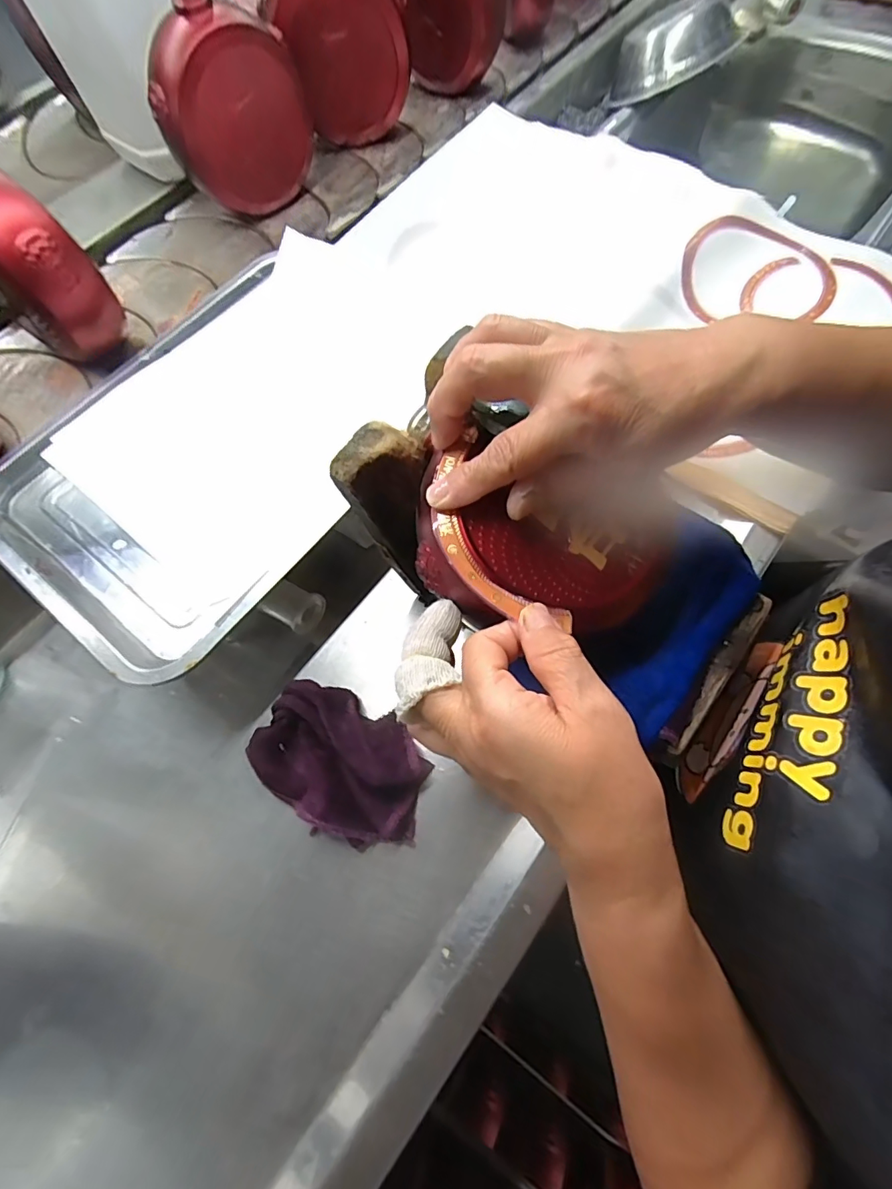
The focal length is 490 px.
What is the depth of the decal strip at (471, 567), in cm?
23.9
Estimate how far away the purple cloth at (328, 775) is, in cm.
31.5
